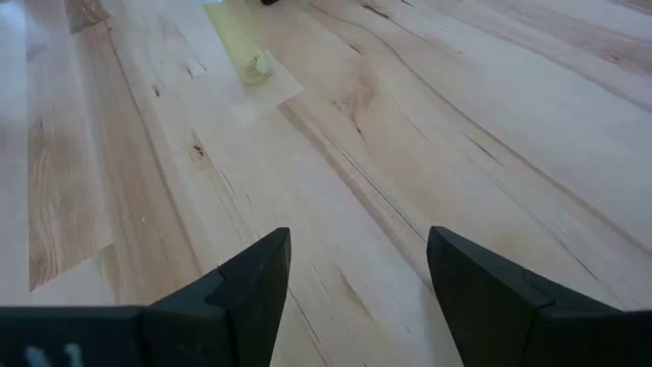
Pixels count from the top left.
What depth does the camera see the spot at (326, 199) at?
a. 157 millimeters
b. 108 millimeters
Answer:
a
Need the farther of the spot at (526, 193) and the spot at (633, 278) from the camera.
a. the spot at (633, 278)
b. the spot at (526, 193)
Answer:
b
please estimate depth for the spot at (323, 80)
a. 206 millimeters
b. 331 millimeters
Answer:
a
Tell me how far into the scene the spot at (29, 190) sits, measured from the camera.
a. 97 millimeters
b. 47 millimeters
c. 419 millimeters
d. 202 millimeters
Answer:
d
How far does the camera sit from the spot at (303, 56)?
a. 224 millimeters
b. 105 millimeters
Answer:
a
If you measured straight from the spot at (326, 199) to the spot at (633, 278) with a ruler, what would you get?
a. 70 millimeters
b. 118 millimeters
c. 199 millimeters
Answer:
b
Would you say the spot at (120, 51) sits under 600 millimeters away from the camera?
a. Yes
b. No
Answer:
a
